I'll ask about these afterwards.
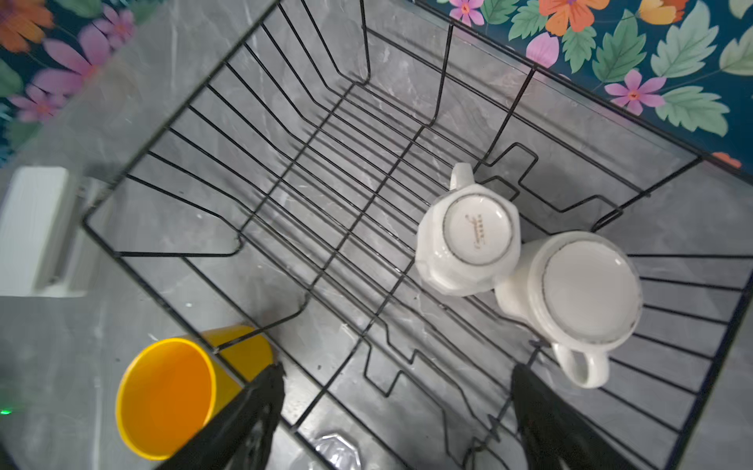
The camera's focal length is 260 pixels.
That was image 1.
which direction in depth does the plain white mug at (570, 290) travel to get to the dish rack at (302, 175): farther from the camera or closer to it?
Farther
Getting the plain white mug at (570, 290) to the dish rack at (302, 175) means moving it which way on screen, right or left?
Left
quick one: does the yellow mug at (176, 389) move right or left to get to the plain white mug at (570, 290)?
Right
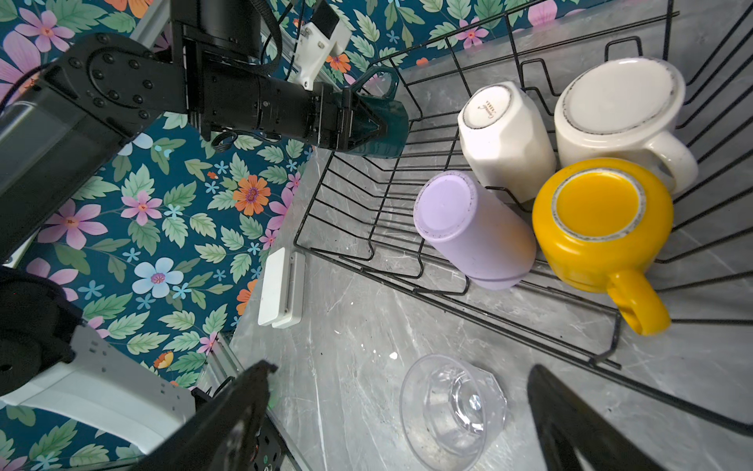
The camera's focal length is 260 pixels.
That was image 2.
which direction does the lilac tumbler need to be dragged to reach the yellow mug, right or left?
Right
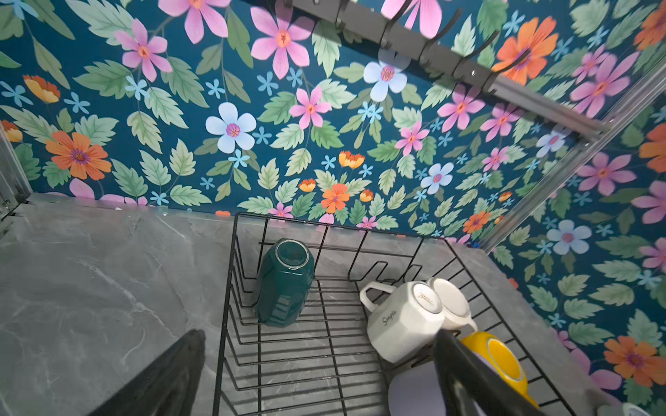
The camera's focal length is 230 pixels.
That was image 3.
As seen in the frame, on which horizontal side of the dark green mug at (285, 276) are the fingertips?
Right
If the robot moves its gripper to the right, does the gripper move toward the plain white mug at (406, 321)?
Yes
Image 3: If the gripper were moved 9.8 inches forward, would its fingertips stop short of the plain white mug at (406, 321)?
No
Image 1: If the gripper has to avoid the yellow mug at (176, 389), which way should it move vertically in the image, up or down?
Up
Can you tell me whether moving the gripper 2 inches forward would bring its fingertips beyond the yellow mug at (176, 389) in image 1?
No
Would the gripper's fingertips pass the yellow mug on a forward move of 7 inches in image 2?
Yes
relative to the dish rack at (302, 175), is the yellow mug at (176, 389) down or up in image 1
Down
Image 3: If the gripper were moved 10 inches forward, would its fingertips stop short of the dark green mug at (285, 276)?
No
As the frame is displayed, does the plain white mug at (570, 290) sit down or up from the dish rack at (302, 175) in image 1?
Down
